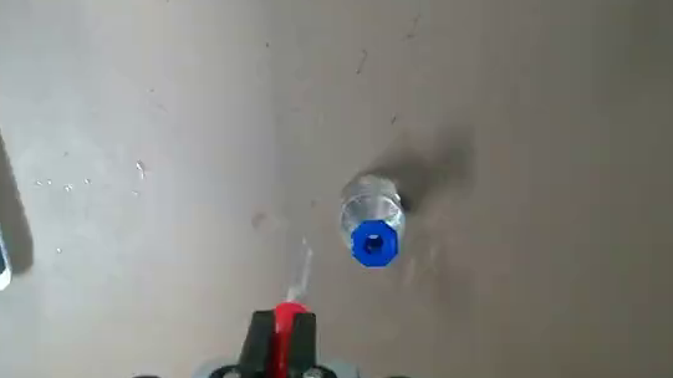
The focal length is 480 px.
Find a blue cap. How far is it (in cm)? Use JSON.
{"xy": [376, 241], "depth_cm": 36.8}
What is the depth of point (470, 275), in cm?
47.3
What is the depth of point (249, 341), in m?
0.127
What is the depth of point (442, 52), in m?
0.421
